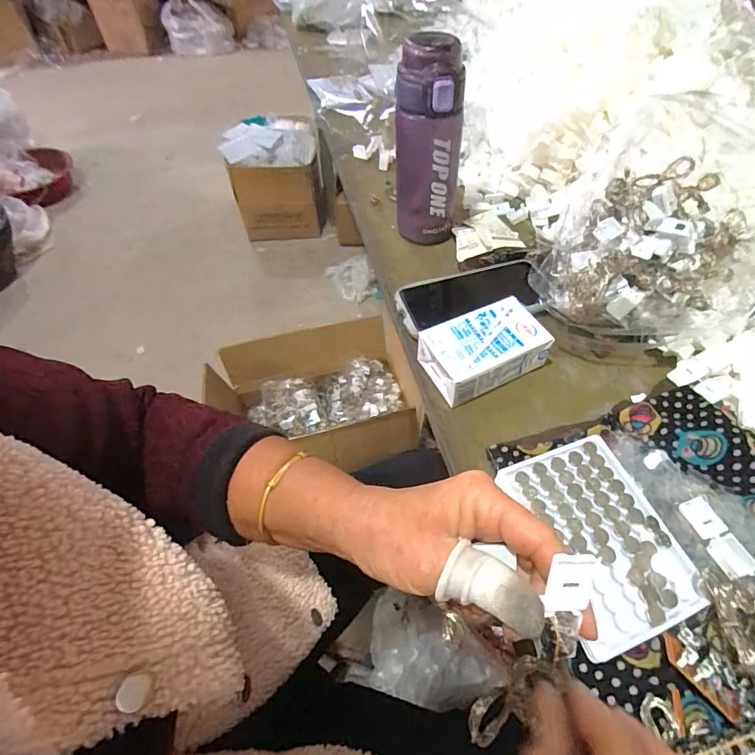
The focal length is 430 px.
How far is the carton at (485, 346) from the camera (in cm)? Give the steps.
Edge pixels: (427, 374), (539, 321)
True size ≈ 11.7 cm
Apparent size = sqrt((539 - 427)^2 + (374 - 321)^2) = 124 px
Distance = focal length * true size / apparent size = 430 * 11.7 / 124 = 40.6 cm
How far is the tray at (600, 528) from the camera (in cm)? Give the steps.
Edge pixels: (556, 448), (656, 636)
True size ≈ 15.2 cm
Apparent size = sqrt((656 - 556)^2 + (636 - 448)^2) = 213 px
Distance = focal length * true size / apparent size = 430 * 15.2 / 213 = 30.7 cm
